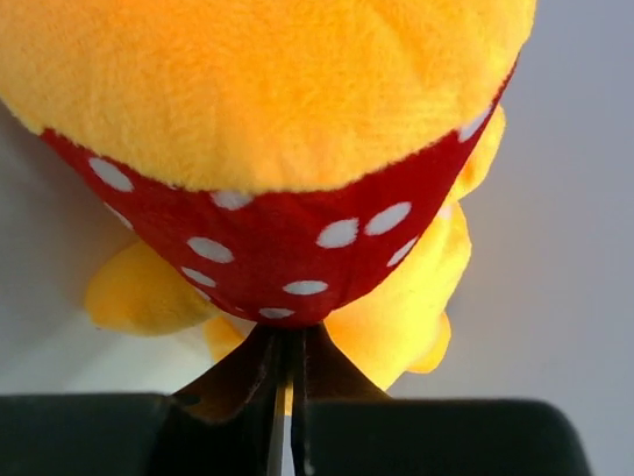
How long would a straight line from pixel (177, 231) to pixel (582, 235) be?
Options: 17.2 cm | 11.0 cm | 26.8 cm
17.2 cm
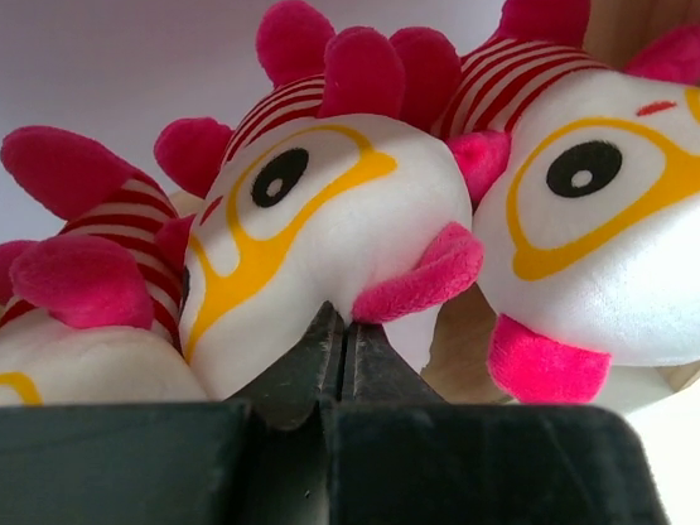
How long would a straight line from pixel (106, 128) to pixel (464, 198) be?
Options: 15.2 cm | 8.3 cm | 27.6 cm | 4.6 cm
27.6 cm
